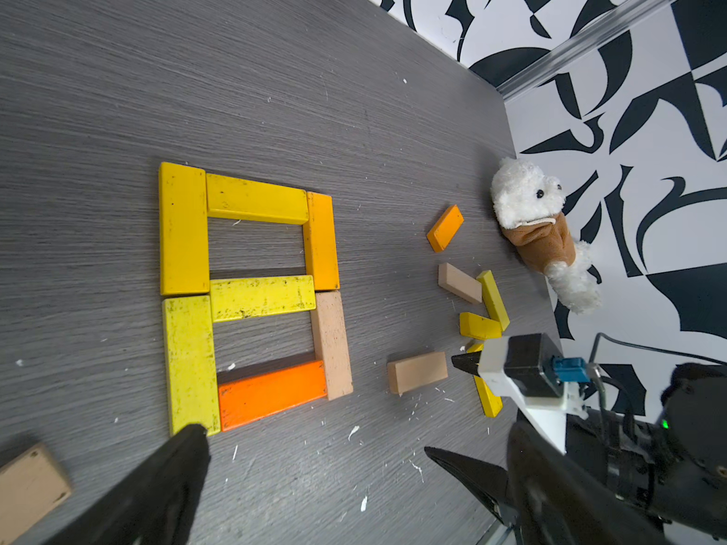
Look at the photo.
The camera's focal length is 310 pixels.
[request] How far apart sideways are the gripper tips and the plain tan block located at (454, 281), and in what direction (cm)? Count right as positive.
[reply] +14.8
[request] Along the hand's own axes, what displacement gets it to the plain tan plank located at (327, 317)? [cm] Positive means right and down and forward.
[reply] -1.9, +8.1, +17.6
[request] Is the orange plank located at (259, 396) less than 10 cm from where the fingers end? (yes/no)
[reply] No.
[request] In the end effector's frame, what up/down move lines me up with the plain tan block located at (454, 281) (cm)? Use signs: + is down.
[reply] +12.4
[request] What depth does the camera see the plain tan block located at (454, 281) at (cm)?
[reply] 43.6
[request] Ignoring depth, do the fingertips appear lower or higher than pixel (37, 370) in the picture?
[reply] Lower.
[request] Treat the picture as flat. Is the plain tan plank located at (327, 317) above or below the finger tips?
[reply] Above.
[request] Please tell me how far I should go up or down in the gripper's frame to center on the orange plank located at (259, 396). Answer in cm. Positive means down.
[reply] +9.9
